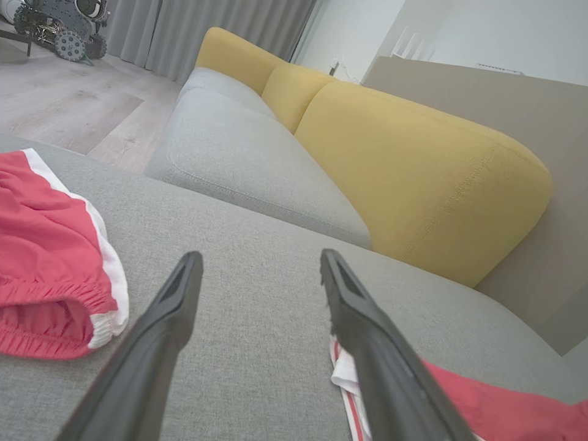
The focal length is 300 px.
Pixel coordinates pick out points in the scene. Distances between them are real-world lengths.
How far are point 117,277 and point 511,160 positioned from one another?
0.806m

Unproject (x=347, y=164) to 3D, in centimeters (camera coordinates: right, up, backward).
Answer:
(18.8, 19.9, -111.3)

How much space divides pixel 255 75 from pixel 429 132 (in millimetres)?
2163

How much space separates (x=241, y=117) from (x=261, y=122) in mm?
122

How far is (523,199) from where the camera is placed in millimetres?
751

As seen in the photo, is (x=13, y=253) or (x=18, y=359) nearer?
(x=18, y=359)

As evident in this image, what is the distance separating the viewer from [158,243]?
28.2 centimetres

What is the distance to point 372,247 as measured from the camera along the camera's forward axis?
862 millimetres

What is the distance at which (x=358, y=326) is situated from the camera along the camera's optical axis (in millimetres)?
79

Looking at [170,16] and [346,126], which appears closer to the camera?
[346,126]

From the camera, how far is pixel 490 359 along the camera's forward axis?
411 mm

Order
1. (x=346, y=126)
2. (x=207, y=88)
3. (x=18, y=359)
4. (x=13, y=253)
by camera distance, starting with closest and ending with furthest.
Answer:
(x=18, y=359)
(x=13, y=253)
(x=346, y=126)
(x=207, y=88)

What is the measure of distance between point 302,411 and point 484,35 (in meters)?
1.825

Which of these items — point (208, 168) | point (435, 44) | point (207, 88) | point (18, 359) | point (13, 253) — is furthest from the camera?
point (435, 44)

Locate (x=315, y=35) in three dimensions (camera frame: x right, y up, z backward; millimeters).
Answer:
(193, 1750, -2932)

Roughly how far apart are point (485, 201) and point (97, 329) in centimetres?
79.4

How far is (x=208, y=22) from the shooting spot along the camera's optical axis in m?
3.083

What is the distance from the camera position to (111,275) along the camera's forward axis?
8.13 inches

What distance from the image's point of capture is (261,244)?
1.244ft

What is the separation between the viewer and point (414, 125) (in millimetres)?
907

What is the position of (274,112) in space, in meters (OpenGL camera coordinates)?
(-0.137, 0.741, -2.092)

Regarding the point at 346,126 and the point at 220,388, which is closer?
the point at 220,388

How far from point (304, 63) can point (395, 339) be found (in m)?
3.254
